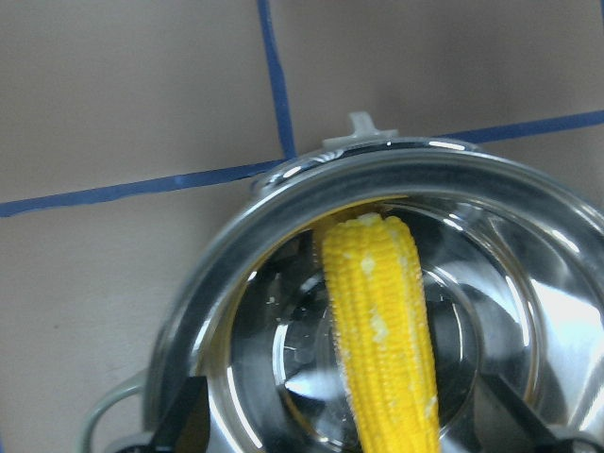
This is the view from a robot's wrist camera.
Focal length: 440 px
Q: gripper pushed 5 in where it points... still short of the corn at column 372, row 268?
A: Nope.
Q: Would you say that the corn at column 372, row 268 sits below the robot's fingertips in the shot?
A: Nope.
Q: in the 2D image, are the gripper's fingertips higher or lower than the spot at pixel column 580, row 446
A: Higher.
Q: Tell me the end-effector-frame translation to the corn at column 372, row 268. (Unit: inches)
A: Right by 0.8 in, then up by 1.2 in, then forward by 2.5 in.
